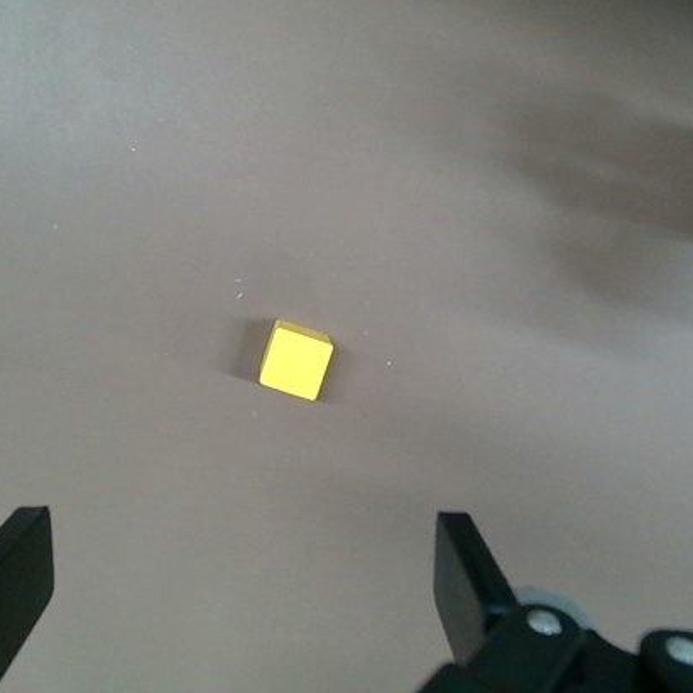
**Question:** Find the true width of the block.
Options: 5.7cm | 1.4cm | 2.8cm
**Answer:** 5.7cm

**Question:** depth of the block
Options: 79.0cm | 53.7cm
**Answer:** 53.7cm

